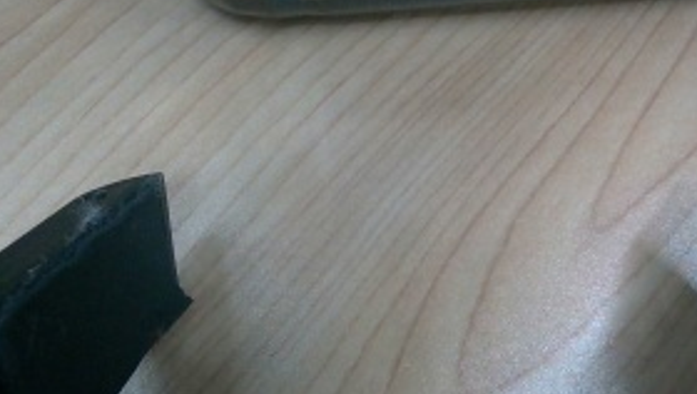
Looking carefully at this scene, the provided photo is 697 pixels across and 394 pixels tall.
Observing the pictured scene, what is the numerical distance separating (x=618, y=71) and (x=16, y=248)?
0.116 meters

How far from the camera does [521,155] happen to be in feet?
0.356

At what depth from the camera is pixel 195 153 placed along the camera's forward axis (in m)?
0.112

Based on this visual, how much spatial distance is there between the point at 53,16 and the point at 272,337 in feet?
0.298

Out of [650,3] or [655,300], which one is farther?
[650,3]

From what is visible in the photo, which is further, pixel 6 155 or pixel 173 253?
pixel 6 155

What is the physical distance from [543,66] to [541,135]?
18mm

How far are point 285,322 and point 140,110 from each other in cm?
5.5

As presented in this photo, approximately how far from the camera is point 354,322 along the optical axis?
98 millimetres

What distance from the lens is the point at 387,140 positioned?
0.365 feet

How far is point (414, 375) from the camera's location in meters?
0.094

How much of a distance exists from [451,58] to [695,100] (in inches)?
2.12

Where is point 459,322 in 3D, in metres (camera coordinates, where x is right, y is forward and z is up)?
(0.020, 0.097, -0.023)

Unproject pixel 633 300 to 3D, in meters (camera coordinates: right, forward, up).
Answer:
(0.052, 0.096, -0.019)

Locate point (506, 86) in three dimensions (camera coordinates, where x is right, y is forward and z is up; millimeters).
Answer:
(35, 115, 24)

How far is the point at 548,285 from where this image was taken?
9.8cm

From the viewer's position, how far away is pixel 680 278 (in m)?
0.097

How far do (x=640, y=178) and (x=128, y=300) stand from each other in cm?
9.5

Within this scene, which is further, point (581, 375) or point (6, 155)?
point (6, 155)

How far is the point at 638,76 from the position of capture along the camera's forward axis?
11.4 cm

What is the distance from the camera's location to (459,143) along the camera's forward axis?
4.35 inches
